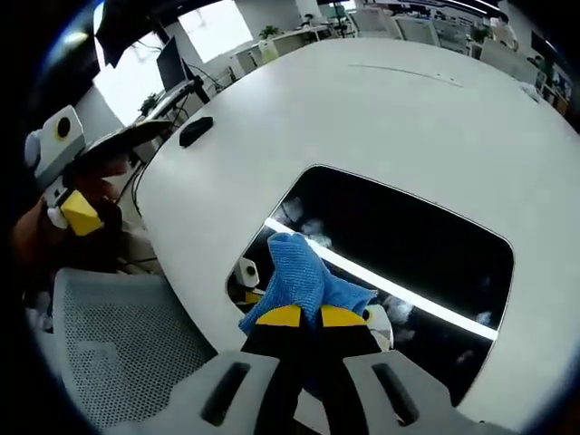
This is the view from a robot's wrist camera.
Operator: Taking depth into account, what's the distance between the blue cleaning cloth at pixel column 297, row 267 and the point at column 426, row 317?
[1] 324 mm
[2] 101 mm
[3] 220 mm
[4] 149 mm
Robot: [2] 101 mm
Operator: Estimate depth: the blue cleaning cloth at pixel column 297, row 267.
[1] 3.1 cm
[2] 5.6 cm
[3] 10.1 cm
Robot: [3] 10.1 cm
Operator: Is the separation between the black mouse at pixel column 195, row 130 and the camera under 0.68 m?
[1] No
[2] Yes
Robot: [2] Yes
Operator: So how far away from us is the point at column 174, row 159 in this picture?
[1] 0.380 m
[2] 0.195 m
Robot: [1] 0.380 m
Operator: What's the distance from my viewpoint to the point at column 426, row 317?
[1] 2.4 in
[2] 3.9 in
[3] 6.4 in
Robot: [2] 3.9 in
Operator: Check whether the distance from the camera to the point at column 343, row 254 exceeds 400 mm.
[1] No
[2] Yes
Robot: [1] No
